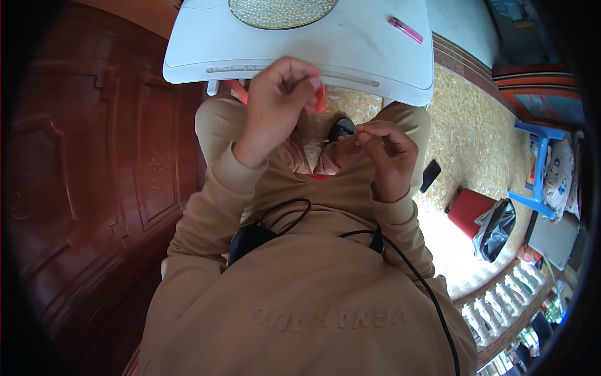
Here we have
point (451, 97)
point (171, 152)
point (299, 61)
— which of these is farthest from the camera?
point (451, 97)

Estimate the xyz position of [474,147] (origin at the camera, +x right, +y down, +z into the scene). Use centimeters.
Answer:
(103.6, -21.4, 76.6)

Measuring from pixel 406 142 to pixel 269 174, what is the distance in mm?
299

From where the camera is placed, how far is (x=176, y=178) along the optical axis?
2.261 feet

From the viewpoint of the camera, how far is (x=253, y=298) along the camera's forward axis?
0.630 ft

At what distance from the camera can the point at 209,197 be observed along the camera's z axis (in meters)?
0.235

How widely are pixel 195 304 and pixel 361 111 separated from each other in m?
0.853

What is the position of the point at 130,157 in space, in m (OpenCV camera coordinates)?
(-0.507, -0.079, 0.403)

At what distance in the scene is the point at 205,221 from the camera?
0.787 ft

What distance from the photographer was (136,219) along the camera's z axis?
44.4 centimetres

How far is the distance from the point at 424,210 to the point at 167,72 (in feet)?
3.930

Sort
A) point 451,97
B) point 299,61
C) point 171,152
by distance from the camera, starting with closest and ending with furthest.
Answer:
point 299,61 < point 171,152 < point 451,97

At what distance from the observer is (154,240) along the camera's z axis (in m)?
0.529

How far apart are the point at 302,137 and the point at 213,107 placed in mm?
480

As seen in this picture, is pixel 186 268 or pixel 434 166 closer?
pixel 186 268

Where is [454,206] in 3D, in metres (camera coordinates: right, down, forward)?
(0.867, 0.126, 0.809)

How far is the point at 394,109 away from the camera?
39.9 cm

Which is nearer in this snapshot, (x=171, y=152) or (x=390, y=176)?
(x=390, y=176)

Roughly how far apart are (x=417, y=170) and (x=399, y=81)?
0.208m

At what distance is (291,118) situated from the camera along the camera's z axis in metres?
0.205

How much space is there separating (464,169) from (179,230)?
1.282 metres

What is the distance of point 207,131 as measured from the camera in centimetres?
39.3

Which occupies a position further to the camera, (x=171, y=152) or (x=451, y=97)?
(x=451, y=97)
